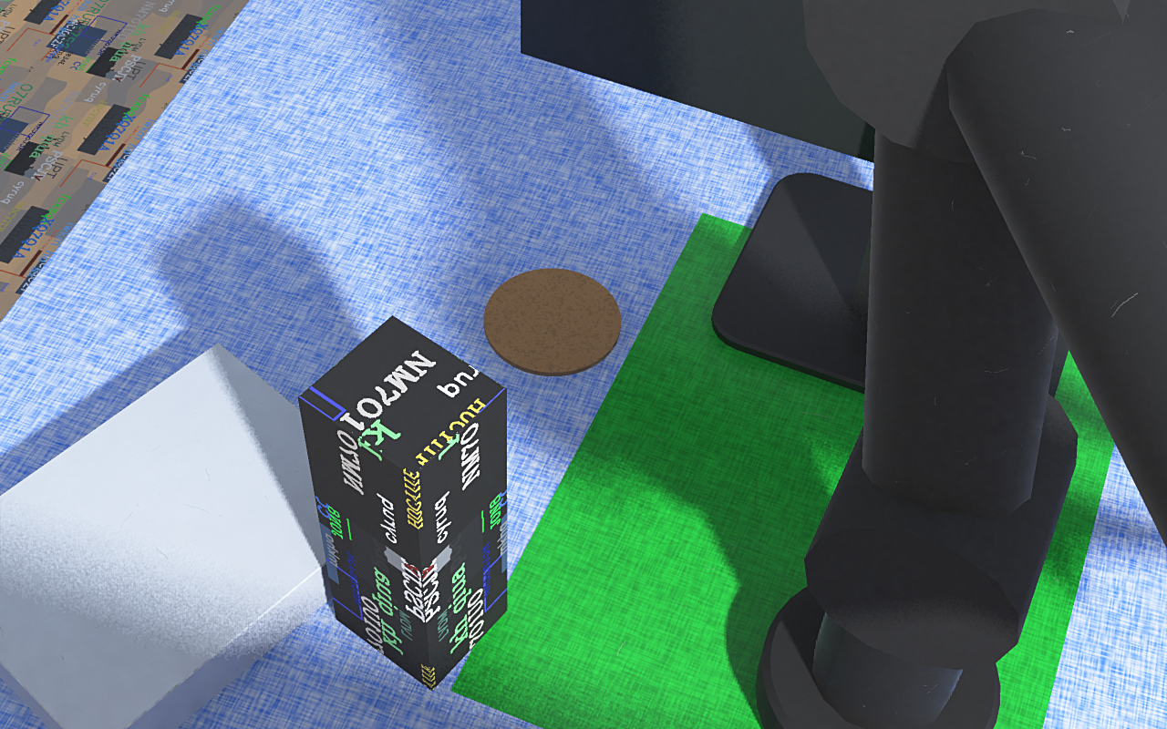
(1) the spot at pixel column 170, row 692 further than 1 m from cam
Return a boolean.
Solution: False
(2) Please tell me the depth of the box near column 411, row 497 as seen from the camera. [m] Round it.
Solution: Approx. 0.70 m
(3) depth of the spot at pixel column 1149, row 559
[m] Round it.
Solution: Approx. 0.91 m
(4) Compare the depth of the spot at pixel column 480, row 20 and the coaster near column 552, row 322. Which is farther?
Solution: The spot at pixel column 480, row 20
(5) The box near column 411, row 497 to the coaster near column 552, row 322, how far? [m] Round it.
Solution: Approx. 0.32 m
